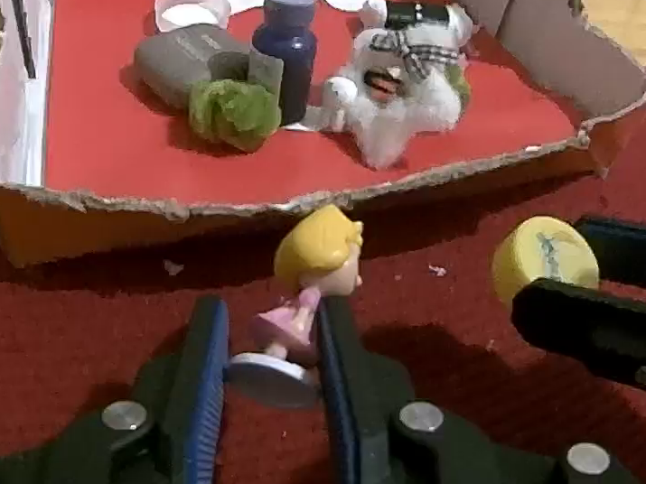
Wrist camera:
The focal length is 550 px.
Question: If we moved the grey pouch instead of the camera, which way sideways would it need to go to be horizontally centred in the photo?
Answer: right

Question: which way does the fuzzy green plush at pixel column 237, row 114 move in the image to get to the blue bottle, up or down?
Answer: up

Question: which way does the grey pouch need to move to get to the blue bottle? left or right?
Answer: right

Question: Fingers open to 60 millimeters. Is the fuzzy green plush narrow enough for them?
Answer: yes

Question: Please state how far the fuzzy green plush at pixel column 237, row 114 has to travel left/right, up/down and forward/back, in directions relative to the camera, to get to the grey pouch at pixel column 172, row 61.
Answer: 30 millimeters to the left, 26 millimeters up, 29 millimeters forward

